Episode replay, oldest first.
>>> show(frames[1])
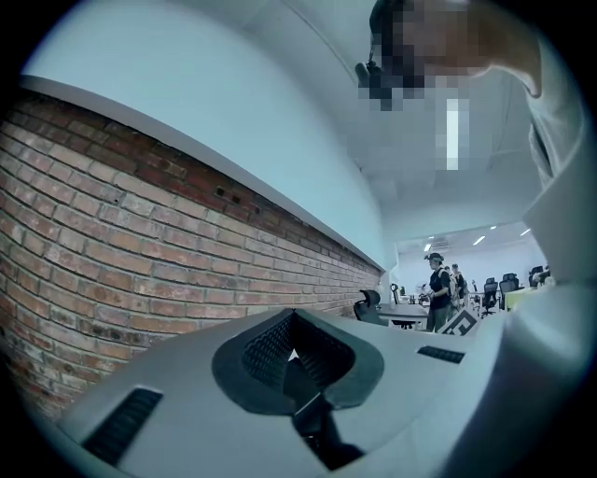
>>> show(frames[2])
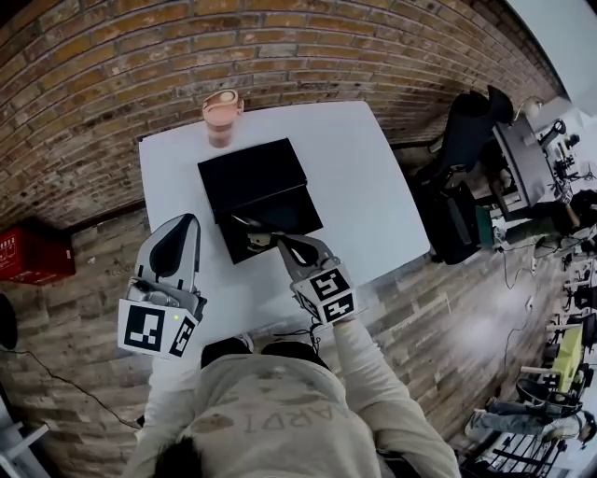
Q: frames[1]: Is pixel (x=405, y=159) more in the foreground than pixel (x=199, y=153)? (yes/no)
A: no
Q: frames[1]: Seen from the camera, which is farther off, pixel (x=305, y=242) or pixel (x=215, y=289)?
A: pixel (x=305, y=242)
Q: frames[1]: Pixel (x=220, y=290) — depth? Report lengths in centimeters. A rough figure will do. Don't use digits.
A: forty-nine centimetres
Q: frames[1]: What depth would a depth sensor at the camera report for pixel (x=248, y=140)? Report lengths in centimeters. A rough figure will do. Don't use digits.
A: fifty-one centimetres
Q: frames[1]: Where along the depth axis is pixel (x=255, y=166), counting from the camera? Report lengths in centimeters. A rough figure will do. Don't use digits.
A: fifty-three centimetres
